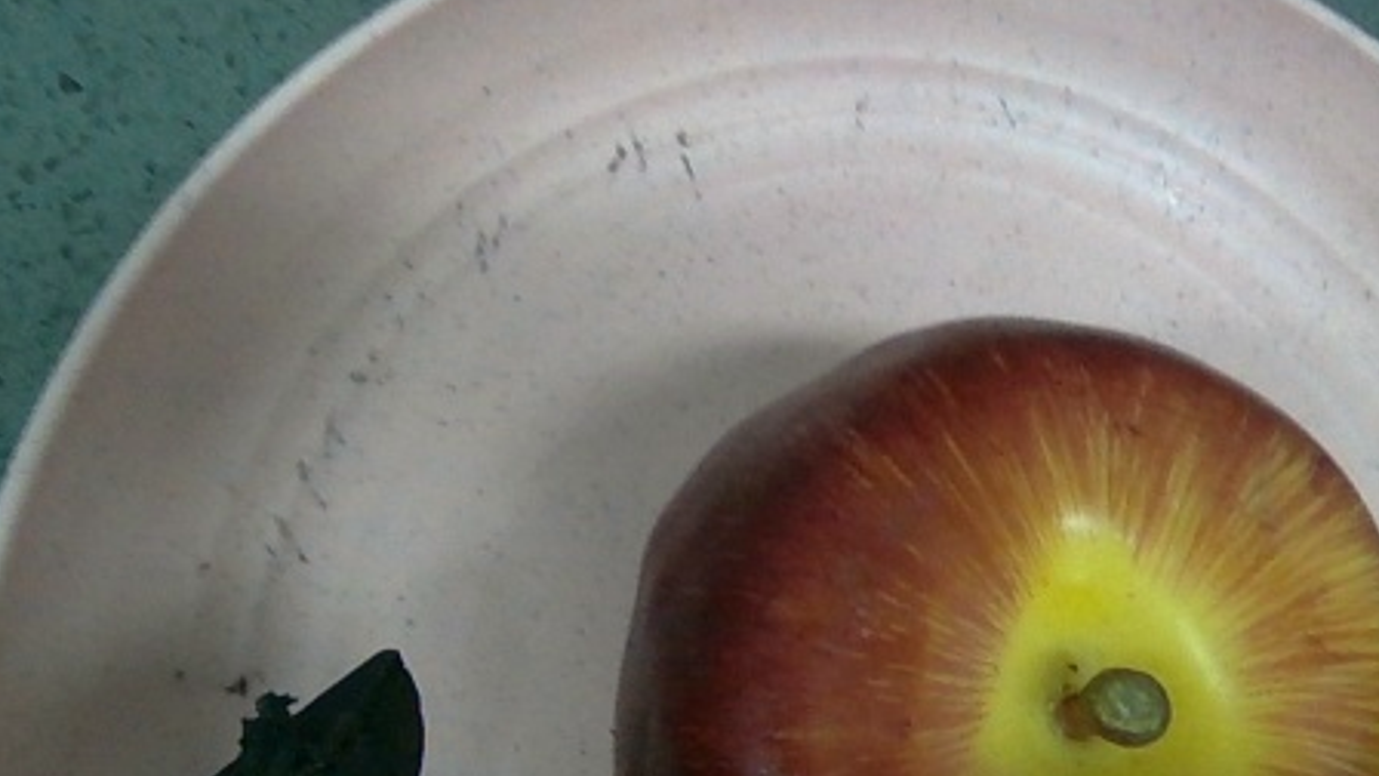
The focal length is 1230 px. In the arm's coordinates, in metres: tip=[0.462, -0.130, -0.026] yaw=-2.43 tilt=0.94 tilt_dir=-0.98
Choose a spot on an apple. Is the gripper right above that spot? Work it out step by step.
Apple: pixel (1029, 749)
Where the gripper would land: (928, 697)
Offset right in the picture ~ 0.006 m
Offset up in the picture ~ -0.005 m
Picture right, in the arm's axes = (cos(yaw), sin(yaw)) = (cos(-2.43), sin(-2.43)) = (-0.757, -0.653)
Picture up, in the arm's axes = (-sin(yaw), cos(yaw)) = (0.653, -0.757)
Move = offset right * picture right + offset up * picture up = 0.006 * (-0.757, -0.653) + (-0.005) * (0.653, -0.757) = (-0.008, 0.000) m
Goal = tip + move = (0.462, -0.130) + (-0.008, 0.000) = (0.454, -0.130) m
Length of the move = sqrt((-0.008)**2 + 0.000**2) = 0.008 m
Lined up (within 0.02 m)? 0.008 < 0.02, so yes
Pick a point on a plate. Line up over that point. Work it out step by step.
Plate: pixel (595, 306)
Where the gripper would land: (928, 697)
Offset right in the picture ~ -0.030 m
Offset up in the picture ~ 0.063 m
Picture right, in the arm's axes = (cos(yaw), sin(yaw)) = (cos(-2.43), sin(-2.43)) = (-0.757, -0.653)
Picture up, in the arm's axes = (-sin(yaw), cos(yaw)) = (0.653, -0.757)
Move = offset right * picture right + offset up * picture up = -0.030 * (-0.757, -0.653) + 0.063 * (0.653, -0.757) = (0.064, -0.028) m
Goal = tip + move = (0.462, -0.130) + (0.064, -0.028) = (0.526, -0.158) m
Length of the move = sqrt(0.064**2 + (-0.028)**2) = 0.070 m
Lined up already (within 0.02 m)? 0.070 >= 0.02, so no
